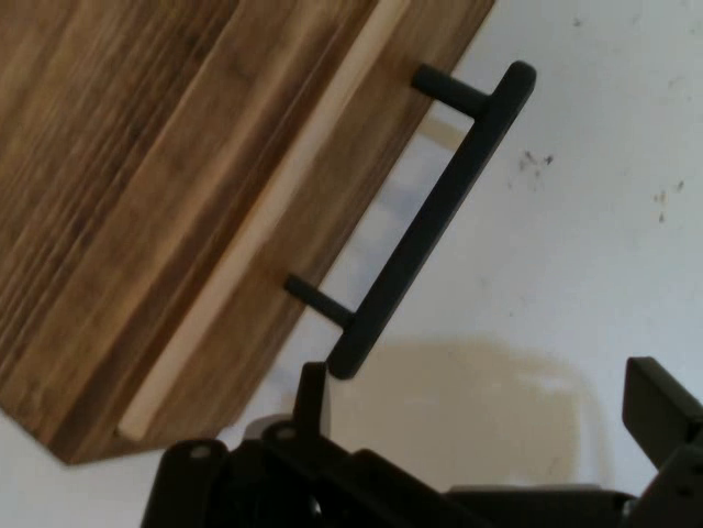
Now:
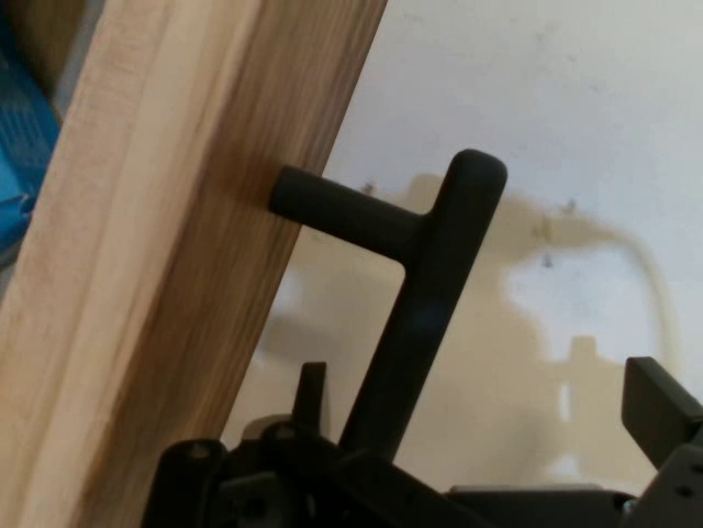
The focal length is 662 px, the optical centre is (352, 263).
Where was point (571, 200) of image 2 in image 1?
[680, 179]
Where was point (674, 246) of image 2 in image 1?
out of view
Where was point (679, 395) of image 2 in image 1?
on the gripper
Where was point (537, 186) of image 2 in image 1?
[659, 168]
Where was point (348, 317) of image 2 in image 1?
[522, 232]
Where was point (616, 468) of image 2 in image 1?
[688, 349]
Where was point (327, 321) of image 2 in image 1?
[508, 234]
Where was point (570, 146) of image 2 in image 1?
[683, 147]
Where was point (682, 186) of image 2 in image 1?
out of view
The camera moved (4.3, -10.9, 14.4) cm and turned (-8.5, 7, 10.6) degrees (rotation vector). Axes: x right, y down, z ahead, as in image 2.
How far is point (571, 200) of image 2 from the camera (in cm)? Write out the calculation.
In image 1: (680, 179)
Lens distortion: small
With the camera's turn undone = (680, 179) rotated by (8.5, -7, -10.6) degrees = (565, 32)
Disparity in y = 32 − 200 = -168 px
Pixels from centre = 32 − 263 = -231 px
Depth = (focal length × move down − pixels from centre × move ahead) ÷ disparity = (662 × (-10.9) − (-231) × 14.4) ÷ (-168) = (-7215.8 − (-3326.4)) ÷ (-168) = -3889.4 ÷ (-168) = 23.2 cm
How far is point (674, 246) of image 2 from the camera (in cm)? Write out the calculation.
In image 1: out of view, so can't triangulate
Estimated depth ≈ 22.7 cm
